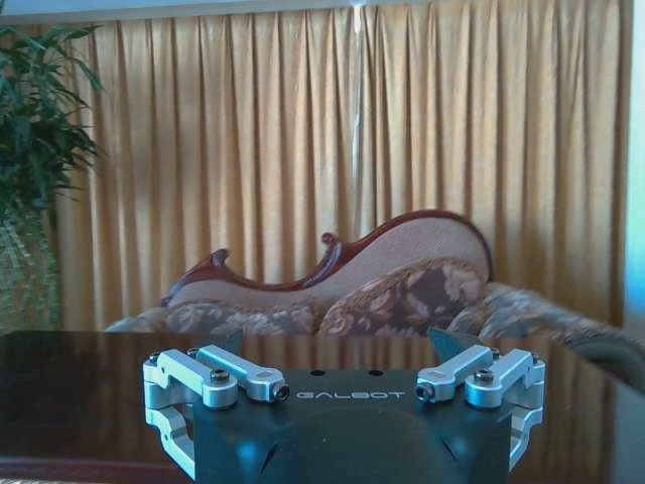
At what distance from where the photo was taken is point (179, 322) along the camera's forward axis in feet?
5.852

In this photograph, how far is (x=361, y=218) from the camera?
8.248ft

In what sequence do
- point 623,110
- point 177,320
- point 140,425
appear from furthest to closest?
point 623,110 → point 177,320 → point 140,425

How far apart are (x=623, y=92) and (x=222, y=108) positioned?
2459 millimetres

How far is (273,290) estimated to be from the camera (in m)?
2.019

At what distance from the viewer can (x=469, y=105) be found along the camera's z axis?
8.066ft

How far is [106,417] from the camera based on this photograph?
20.09 inches

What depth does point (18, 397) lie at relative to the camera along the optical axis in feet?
1.885

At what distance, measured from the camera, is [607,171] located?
7.816 ft

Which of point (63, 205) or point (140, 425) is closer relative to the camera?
point (140, 425)

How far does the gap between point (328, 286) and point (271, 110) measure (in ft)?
4.087

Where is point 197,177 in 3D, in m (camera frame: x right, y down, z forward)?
(-0.802, -0.442, 2.607)

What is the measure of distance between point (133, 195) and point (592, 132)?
9.697 feet

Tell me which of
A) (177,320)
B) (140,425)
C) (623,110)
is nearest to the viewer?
(140,425)

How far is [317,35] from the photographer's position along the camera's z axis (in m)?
2.467

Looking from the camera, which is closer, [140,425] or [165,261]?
[140,425]

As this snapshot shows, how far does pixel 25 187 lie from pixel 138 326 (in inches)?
37.70

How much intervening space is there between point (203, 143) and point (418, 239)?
5.074ft

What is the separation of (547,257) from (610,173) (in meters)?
0.622

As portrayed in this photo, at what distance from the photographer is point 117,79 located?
8.485ft

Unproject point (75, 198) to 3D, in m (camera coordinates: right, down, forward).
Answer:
(-1.653, -0.317, 2.660)

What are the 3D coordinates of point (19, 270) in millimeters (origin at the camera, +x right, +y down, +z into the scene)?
(-1508, 132, 1972)

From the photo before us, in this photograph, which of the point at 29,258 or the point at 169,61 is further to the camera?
the point at 169,61
